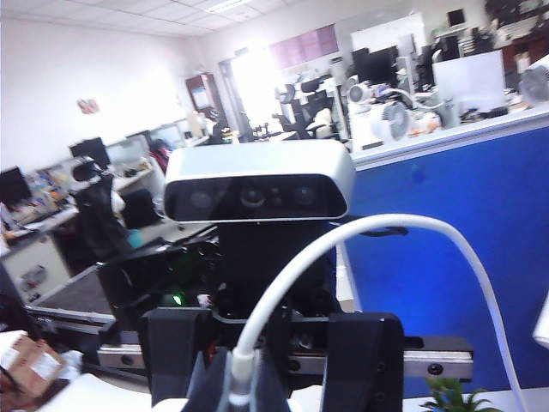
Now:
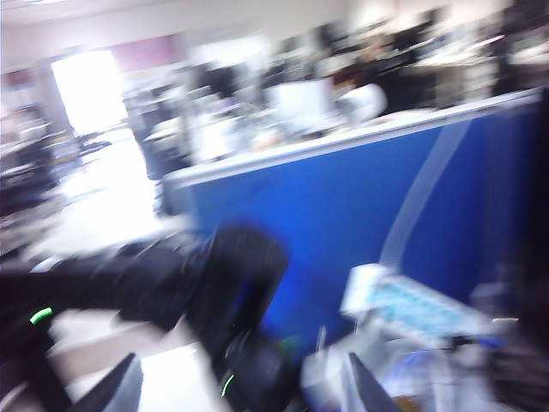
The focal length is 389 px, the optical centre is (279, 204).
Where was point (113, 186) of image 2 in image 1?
hidden
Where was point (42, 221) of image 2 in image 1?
hidden
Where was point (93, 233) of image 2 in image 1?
hidden
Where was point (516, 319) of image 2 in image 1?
out of view
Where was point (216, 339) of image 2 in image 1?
moved
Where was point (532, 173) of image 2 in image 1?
out of view
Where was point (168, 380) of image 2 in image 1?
hidden
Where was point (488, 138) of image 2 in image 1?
out of view
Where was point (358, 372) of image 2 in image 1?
on the gripper
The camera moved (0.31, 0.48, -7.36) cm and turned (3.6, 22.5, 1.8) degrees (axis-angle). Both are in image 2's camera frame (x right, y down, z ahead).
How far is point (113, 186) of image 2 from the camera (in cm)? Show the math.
In image 1: hidden, so can't triangulate
Estimated depth ≈ 473.4 cm
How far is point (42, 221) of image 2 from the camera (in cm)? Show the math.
In image 1: hidden, so can't triangulate
Estimated depth ≈ 421.2 cm
